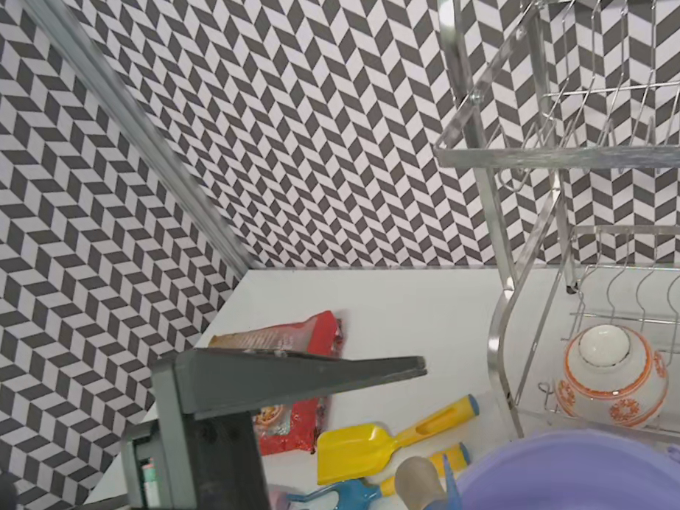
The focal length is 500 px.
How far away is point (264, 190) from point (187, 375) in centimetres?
67.6

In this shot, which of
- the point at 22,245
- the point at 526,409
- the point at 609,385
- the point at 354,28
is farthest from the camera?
the point at 22,245

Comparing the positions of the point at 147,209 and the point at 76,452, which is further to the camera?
the point at 147,209

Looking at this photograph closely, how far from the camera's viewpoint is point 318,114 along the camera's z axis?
69.2 cm

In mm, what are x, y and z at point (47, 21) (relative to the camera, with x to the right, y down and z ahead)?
(-356, -268, 769)

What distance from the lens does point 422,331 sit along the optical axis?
675mm

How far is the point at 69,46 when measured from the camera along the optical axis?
2.577ft

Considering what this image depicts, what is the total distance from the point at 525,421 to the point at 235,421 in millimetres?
416

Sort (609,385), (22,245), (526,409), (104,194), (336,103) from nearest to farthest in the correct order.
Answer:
(609,385)
(526,409)
(336,103)
(22,245)
(104,194)

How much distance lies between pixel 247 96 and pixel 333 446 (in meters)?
0.45

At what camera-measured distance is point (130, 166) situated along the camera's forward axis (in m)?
0.86

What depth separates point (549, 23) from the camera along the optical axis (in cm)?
49.1

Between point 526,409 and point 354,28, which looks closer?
point 526,409

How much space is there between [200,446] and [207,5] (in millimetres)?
602

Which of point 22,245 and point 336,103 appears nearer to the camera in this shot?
point 336,103

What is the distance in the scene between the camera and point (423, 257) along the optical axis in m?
0.77

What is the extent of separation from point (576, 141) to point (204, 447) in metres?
0.53

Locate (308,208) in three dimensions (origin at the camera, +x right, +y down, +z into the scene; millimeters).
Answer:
(-39, -63, 816)

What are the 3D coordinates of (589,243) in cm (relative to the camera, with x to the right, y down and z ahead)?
(33.5, -1.6, 61.4)

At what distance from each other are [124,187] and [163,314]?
0.632 feet

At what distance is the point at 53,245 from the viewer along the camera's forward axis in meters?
0.77

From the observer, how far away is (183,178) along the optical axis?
2.947 feet

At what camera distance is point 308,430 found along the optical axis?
0.61 metres
